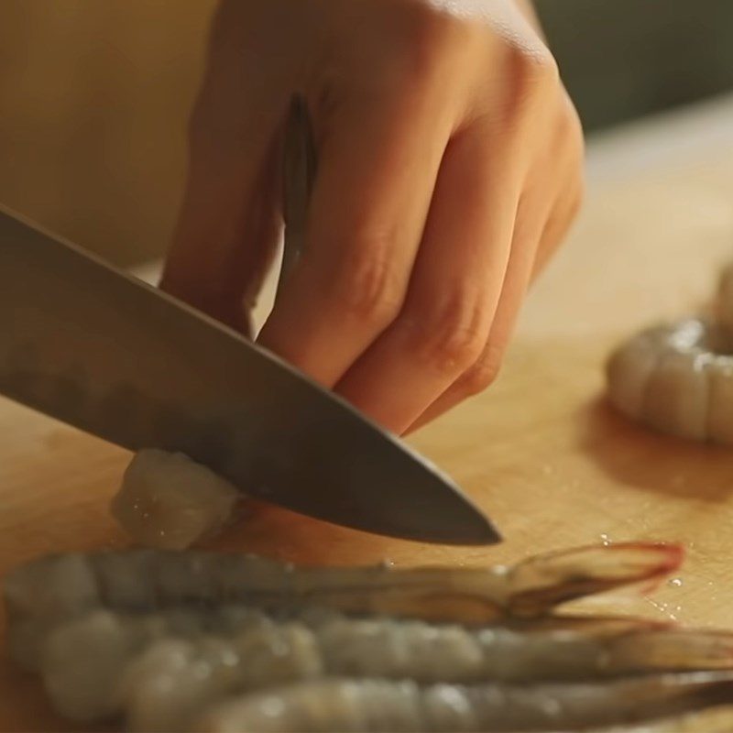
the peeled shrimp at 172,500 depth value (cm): 38.6
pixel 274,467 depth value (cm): 38.8
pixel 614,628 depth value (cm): 36.1
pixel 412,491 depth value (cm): 37.5
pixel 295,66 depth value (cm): 40.5
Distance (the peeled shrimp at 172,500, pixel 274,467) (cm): 2.1
